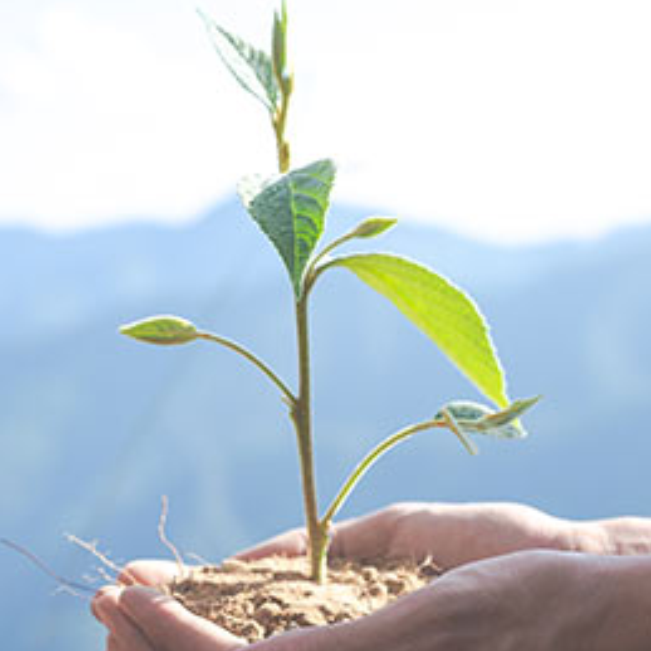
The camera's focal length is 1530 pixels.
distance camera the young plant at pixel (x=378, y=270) 44.6 cm
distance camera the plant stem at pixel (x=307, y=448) 45.1 cm
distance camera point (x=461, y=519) 51.9 cm
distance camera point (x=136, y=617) 43.7 cm
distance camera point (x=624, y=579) 40.8 cm
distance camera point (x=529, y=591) 40.2 cm
